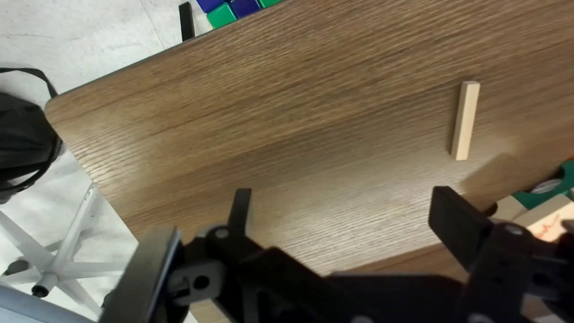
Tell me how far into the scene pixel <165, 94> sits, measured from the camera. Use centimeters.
27.8
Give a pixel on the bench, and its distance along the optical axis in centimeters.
<268, 112>, 28.6 centimeters
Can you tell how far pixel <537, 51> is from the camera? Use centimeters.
26.6
